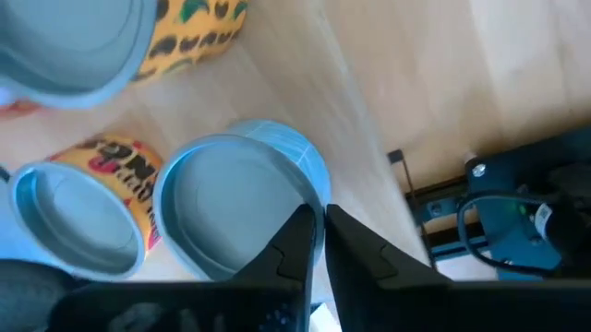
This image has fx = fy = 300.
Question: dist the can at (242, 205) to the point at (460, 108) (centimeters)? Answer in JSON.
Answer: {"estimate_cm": 21.5}

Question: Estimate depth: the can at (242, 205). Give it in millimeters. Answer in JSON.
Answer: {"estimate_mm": 119}

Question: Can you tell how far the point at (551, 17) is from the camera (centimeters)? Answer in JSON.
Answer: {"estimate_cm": 21.0}

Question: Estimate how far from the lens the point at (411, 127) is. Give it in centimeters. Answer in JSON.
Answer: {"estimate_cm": 26.5}

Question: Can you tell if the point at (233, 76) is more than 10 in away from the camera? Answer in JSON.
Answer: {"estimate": false}

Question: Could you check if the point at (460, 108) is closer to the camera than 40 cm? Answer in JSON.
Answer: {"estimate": true}

